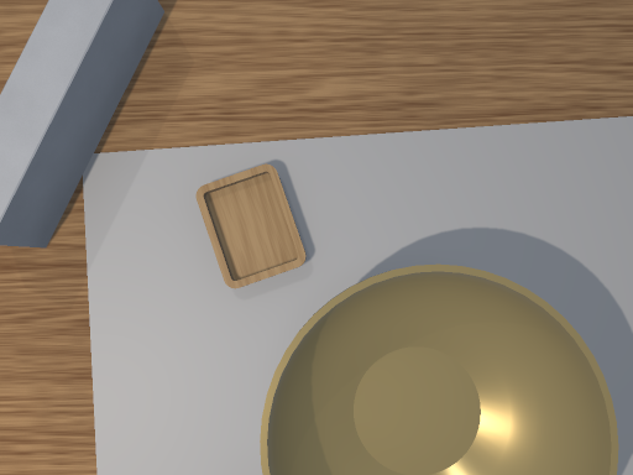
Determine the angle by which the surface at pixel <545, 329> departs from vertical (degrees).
18 degrees

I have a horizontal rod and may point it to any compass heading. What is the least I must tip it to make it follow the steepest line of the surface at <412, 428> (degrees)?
0 degrees

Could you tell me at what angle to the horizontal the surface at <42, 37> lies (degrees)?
0 degrees

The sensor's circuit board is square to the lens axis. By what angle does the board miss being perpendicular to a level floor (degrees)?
87 degrees

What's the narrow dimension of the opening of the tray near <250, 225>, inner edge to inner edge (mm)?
49 mm

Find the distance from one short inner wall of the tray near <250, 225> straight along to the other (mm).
66 mm

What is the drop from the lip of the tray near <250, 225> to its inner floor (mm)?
8 mm

